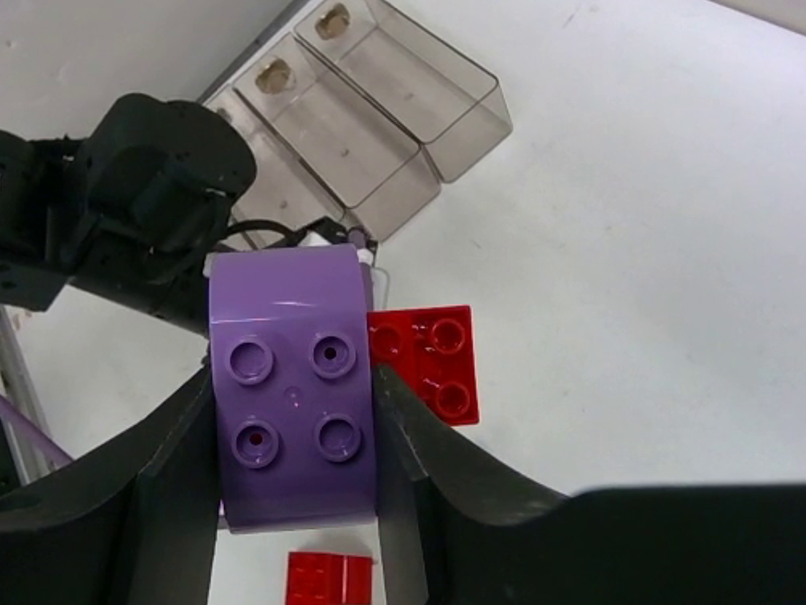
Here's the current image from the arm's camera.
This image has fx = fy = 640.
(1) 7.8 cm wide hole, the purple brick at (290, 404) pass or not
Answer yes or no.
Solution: yes
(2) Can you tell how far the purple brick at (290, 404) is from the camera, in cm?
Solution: Maybe 12.8 cm.
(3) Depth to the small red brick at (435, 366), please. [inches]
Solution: About 5.9 in from the camera.
